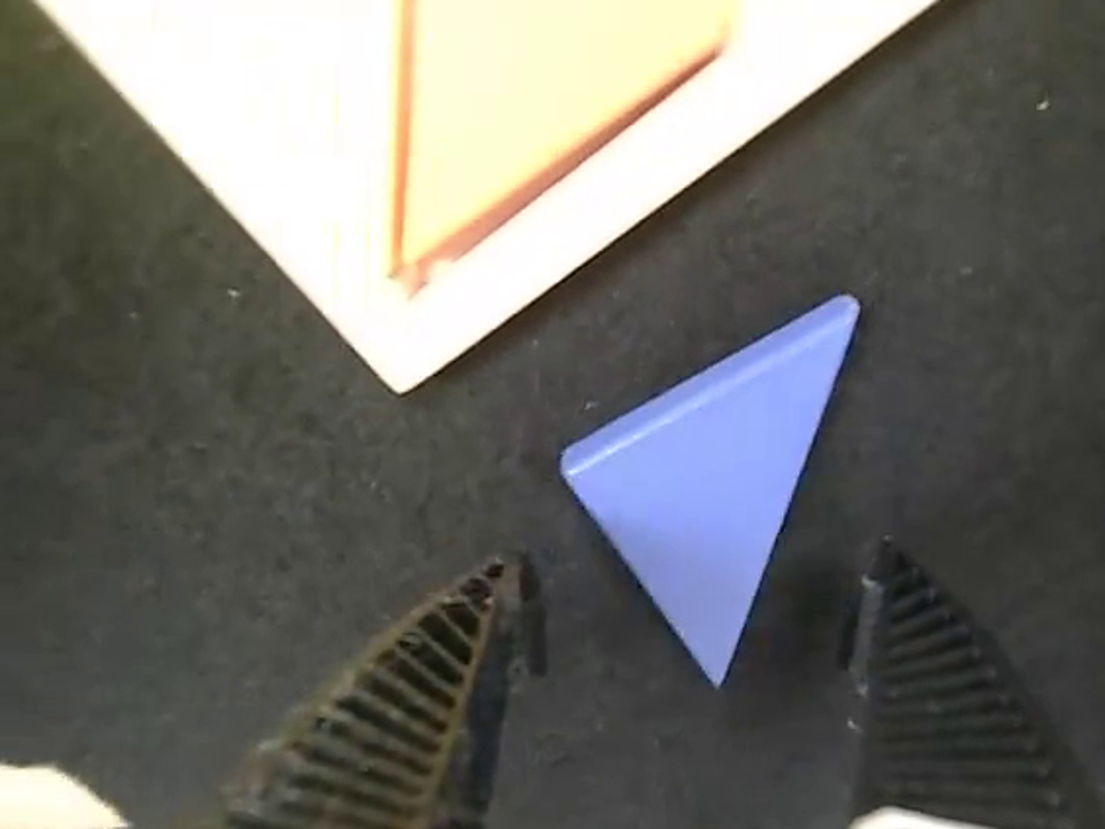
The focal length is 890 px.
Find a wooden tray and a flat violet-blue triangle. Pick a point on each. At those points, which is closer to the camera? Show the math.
Wooden tray: at (288, 177), depth ≈ 11.5 cm
Flat violet-blue triangle: at (721, 479), depth ≈ 13.6 cm
Compare the depths: 11.5 < 13.6
Answer: wooden tray
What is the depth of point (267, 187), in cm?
11.5
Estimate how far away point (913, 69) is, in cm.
11.6
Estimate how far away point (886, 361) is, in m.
0.133
